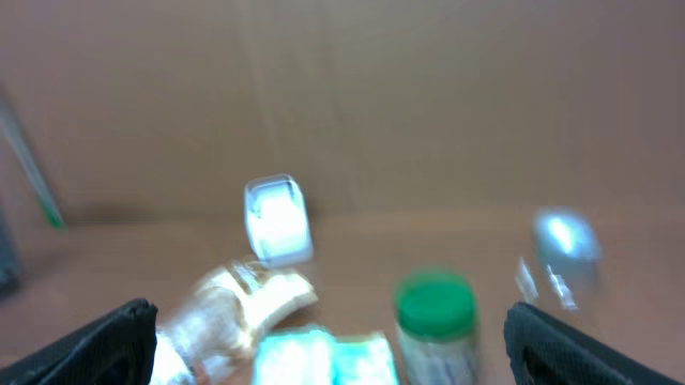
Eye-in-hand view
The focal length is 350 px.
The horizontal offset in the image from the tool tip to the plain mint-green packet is 1.3 inches left.
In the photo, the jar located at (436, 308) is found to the right of the gripper.
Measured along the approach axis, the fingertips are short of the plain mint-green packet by 5.9 inches.
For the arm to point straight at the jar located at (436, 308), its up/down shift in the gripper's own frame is 4.7 inches down.
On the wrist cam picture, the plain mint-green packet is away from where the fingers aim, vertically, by 7.7 inches down.
